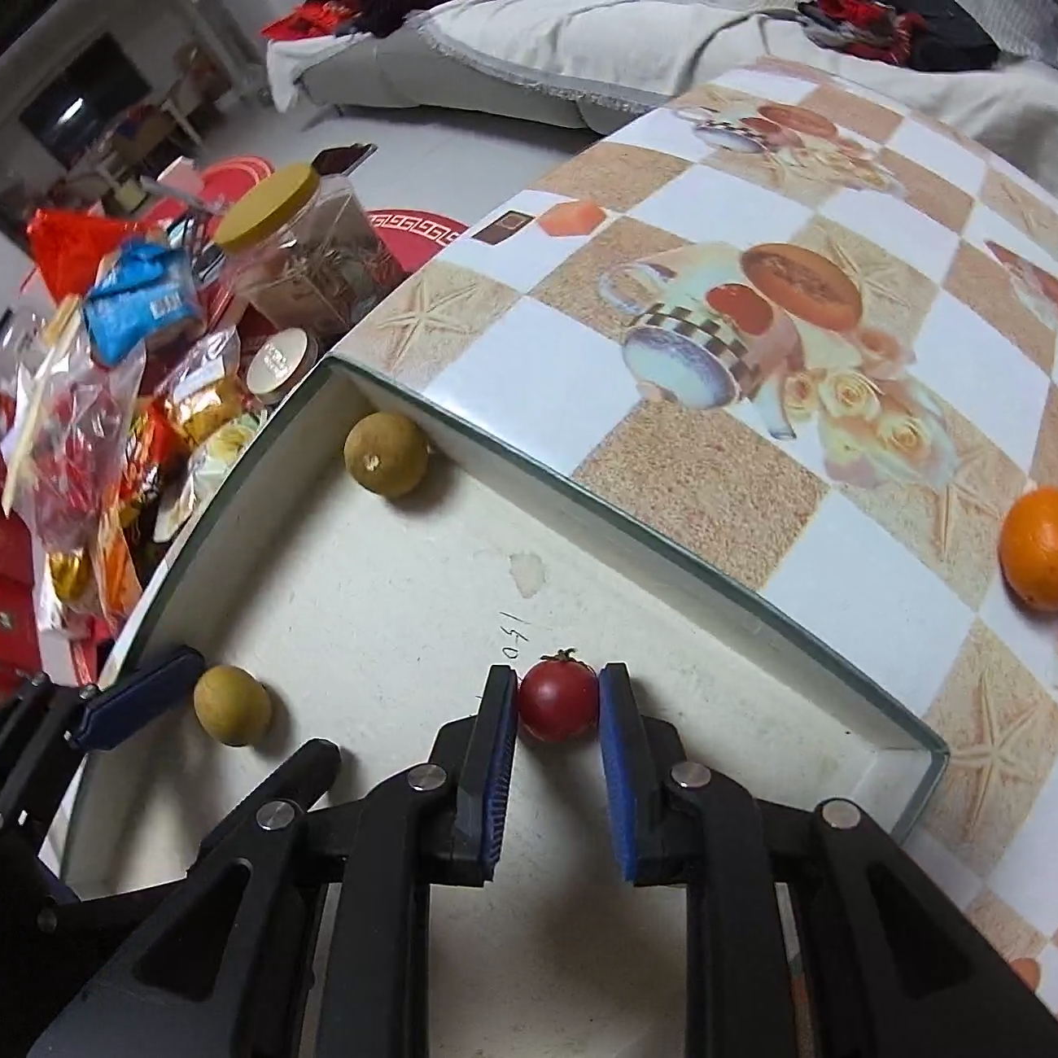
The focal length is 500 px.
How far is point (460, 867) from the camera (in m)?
0.06
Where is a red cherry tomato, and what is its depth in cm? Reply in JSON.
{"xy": [557, 698], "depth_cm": 11.3}
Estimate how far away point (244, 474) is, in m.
0.14
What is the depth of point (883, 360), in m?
0.14
